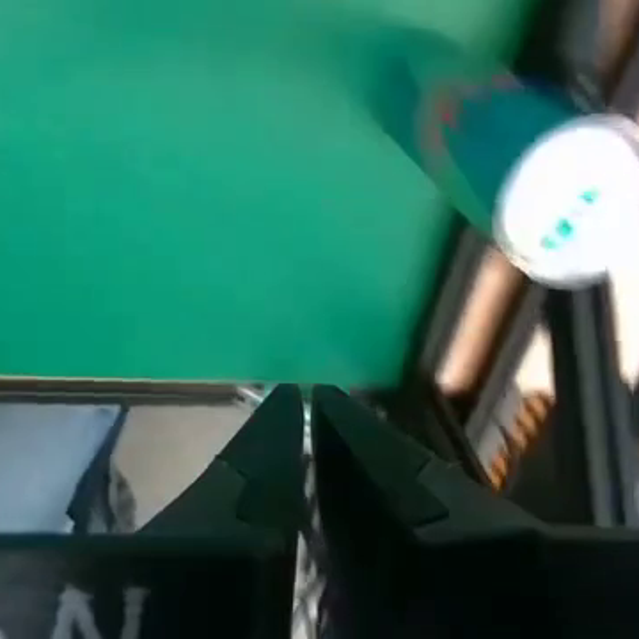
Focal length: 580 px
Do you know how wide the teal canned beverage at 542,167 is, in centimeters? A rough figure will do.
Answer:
Just about 5 centimeters.
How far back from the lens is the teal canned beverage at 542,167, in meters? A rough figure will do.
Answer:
I'd estimate 0.17 meters.
